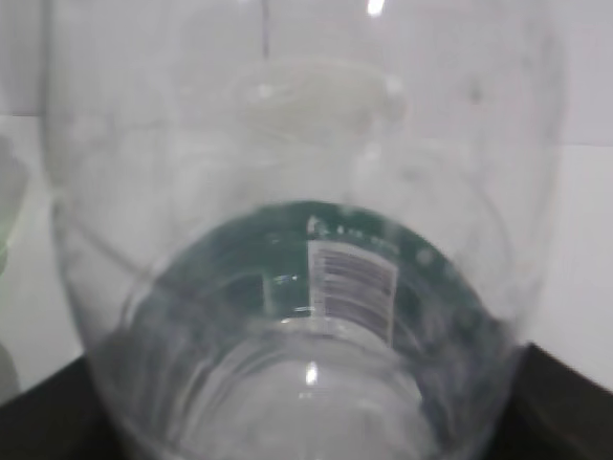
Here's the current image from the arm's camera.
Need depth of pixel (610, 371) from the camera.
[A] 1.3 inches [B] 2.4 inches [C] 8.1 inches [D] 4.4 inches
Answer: [C]
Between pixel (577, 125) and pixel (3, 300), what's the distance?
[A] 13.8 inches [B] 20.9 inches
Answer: [A]
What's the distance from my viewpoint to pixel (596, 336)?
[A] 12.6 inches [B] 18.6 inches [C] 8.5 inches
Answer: [C]
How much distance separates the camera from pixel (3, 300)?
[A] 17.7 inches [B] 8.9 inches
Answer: [B]
